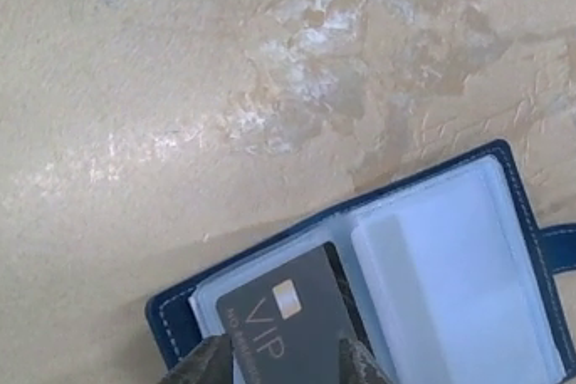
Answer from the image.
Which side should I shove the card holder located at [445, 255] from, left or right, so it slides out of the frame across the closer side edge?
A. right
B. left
B.
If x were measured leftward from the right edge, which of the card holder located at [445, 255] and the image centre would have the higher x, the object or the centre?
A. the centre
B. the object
A.
